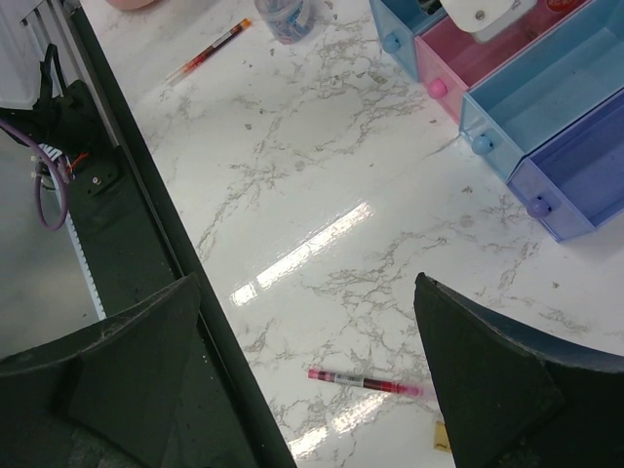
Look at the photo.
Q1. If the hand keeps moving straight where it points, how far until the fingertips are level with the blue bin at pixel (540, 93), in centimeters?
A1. 26.7 cm.

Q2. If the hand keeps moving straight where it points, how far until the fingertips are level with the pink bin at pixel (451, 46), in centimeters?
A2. 31.8 cm.

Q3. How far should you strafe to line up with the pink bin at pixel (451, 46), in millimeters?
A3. 150 mm right.

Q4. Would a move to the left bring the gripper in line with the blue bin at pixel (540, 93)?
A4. No.

